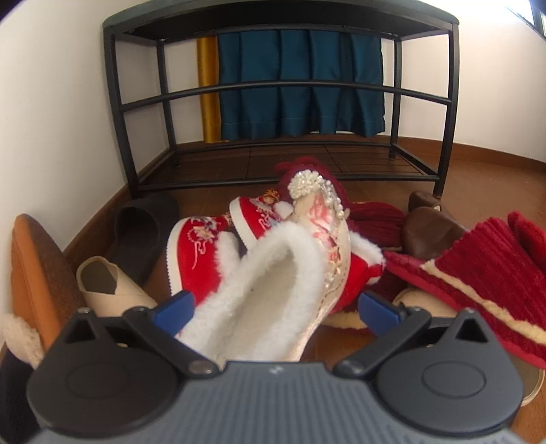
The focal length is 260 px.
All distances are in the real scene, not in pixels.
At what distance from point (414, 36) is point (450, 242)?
0.624 m

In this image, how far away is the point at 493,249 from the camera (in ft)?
0.474

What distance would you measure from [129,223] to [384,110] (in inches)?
33.58

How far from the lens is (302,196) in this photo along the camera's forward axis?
221mm

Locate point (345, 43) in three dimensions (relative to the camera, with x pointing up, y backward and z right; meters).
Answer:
(0.601, -0.621, 0.222)

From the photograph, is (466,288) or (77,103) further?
(77,103)

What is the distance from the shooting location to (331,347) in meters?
0.260

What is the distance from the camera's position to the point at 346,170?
2.041ft

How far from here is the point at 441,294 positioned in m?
0.195

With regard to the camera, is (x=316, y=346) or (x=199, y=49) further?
(x=199, y=49)

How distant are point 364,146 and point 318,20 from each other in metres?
0.444

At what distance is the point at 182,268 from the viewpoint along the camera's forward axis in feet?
0.933

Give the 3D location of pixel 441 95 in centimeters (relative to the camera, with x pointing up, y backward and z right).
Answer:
(55.1, -75.0, 66.6)

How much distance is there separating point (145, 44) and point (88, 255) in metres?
0.616

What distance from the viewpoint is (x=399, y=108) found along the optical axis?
0.707 metres

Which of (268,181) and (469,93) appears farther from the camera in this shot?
(469,93)

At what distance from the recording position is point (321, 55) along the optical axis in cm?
64.0
